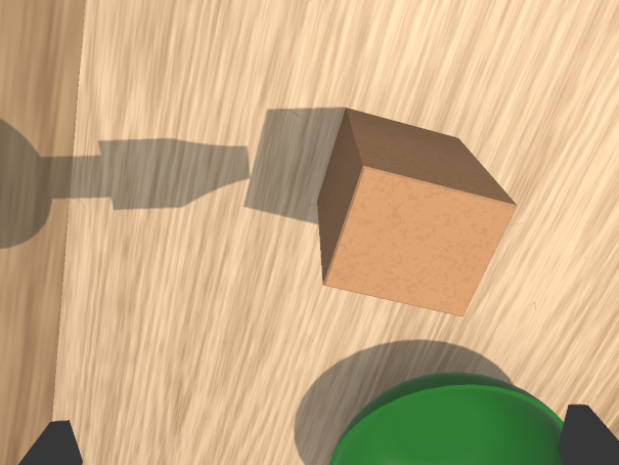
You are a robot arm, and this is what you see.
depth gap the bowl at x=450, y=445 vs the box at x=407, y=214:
16.9 cm
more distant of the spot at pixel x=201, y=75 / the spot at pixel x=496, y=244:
The spot at pixel x=201, y=75
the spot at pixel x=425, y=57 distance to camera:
25.7 cm
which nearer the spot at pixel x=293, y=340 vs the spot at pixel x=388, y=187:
The spot at pixel x=388, y=187
